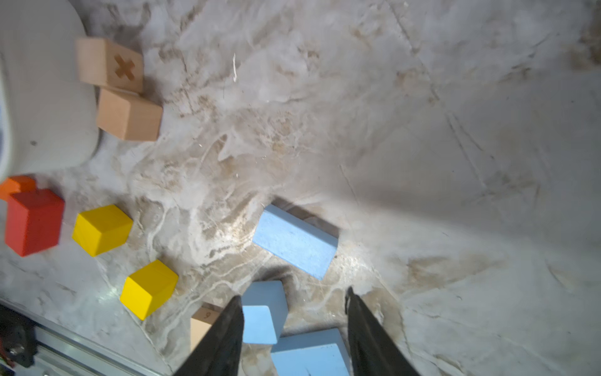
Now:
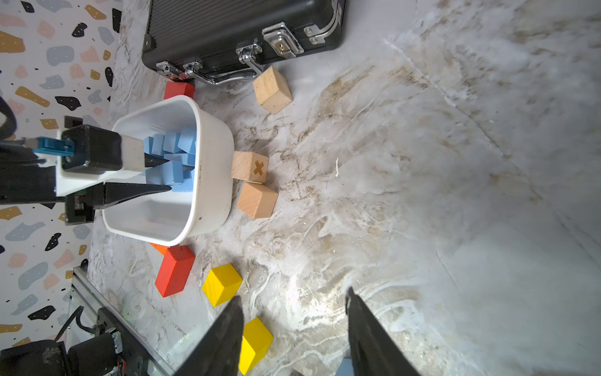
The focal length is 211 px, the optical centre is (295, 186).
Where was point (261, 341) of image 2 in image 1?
[163, 282]
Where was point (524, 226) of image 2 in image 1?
[419, 130]
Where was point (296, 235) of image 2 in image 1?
[191, 161]
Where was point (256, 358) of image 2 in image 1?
[156, 300]
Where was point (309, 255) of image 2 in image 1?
[209, 183]
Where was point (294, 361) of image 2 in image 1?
[204, 294]
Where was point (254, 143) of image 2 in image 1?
[119, 33]
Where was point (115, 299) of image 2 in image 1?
out of view
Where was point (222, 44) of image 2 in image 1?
out of view
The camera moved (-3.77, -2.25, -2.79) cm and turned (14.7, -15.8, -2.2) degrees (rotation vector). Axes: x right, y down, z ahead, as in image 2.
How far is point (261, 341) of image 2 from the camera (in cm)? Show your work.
In image 1: (163, 282)
Lens distortion: small, but non-square pixels can throw off triangulation
Estimated depth: about 22.2 cm
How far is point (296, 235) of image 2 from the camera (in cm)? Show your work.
In image 1: (191, 161)
Lens distortion: small
With the camera's turn undone = (191, 161) rotated by (-14.7, 15.8, 2.2) degrees = (256, 213)
Parallax in x = 256 - 296 = -40 px
Pixels from centre = 256 - 295 = -39 px
Depth = (focal length * move right - pixels from centre * move ahead) / parallax = (211 * (-3.77) - (-39) * (-2.79)) / (-40) = (-795.47 - 108.81) / (-40) = -904.28 / (-40) = 22.6 cm
